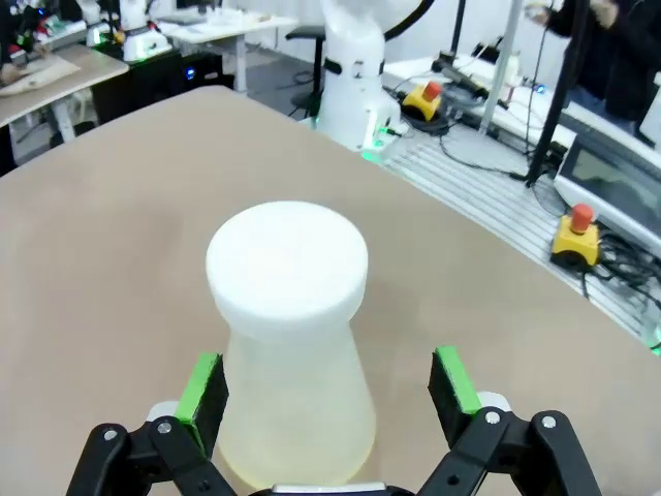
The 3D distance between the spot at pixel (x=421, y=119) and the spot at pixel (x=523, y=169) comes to 27.6 cm.
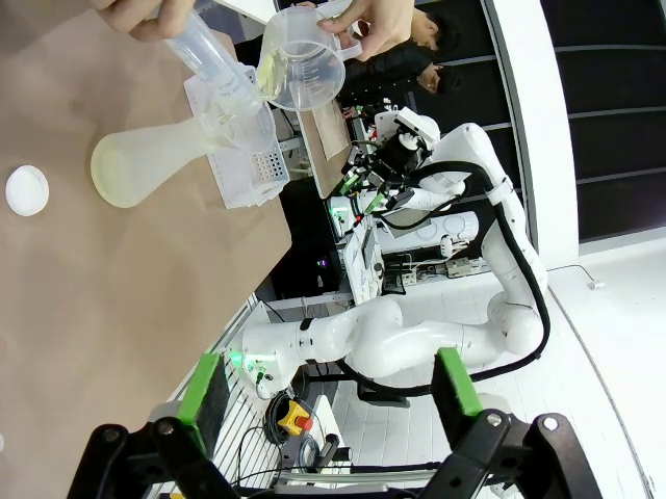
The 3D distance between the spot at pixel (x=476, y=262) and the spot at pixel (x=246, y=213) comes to 444.9 cm.
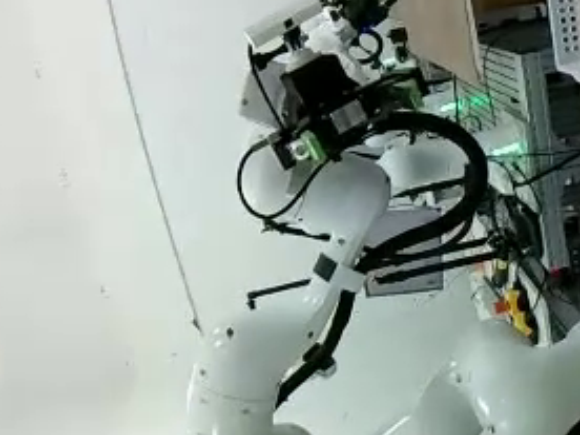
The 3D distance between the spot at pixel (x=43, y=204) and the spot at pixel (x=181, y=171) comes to 93.0 cm.
